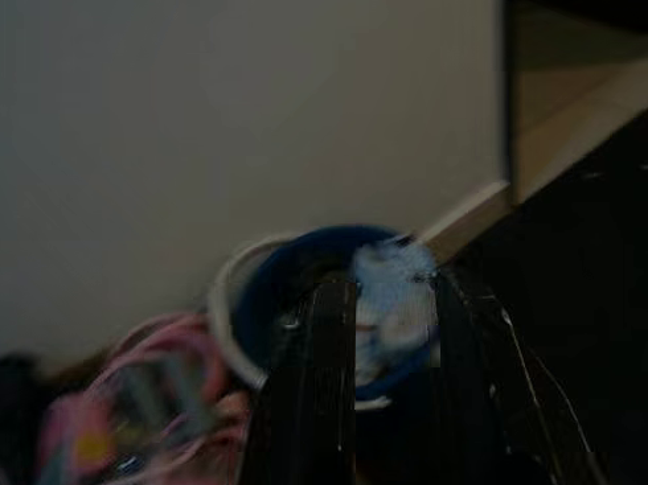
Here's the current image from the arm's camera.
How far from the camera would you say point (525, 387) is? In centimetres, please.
approximately 7.1 cm
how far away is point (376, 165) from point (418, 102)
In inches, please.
approximately 4.9 in
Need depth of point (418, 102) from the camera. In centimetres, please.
approximately 86.9 cm
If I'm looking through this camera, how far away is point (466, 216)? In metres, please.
approximately 1.091 m
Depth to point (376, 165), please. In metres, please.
approximately 0.893 m
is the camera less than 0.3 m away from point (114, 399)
no
